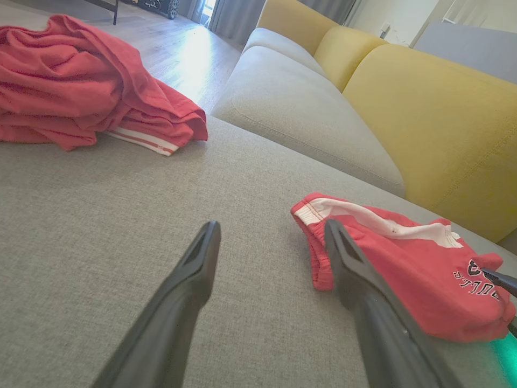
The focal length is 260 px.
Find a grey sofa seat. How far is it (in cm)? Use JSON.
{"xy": [63, 228], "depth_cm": 17.7}
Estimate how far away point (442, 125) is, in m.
0.743
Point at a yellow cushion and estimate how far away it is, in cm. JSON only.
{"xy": [484, 143], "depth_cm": 61.4}
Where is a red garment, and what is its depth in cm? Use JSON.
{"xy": [53, 85], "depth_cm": 18.2}
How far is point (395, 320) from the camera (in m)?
0.063
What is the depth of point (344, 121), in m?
0.829
